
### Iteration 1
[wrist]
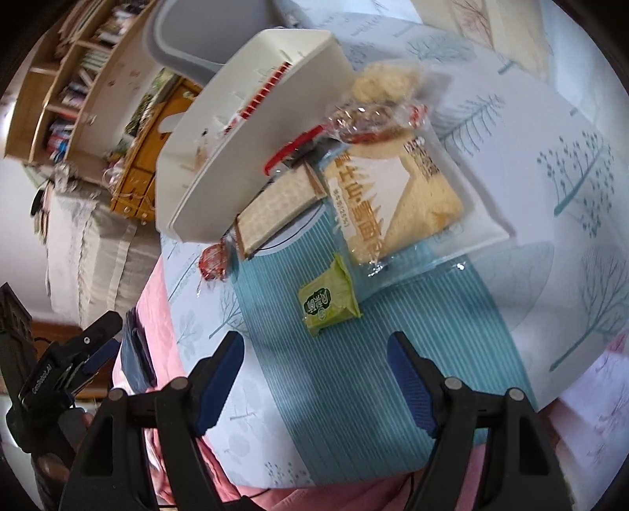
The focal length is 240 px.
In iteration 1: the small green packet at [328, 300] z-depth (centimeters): 18

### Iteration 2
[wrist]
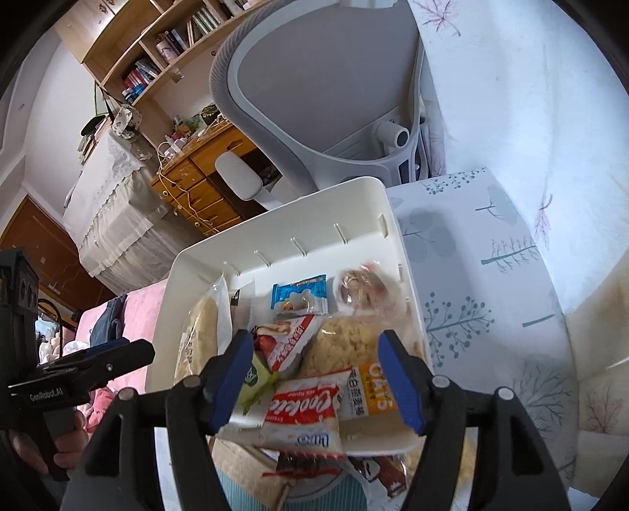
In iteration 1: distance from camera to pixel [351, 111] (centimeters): 17
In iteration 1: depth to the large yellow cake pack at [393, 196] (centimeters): 17
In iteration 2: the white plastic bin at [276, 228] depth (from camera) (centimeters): 29
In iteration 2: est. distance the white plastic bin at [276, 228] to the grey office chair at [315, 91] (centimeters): 24
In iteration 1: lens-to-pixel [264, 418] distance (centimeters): 24
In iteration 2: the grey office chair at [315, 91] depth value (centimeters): 31
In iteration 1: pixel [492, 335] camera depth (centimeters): 14
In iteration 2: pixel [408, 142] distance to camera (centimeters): 42
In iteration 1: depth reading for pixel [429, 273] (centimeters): 17
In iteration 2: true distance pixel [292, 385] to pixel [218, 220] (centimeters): 133
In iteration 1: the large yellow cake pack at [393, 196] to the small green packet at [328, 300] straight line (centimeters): 9
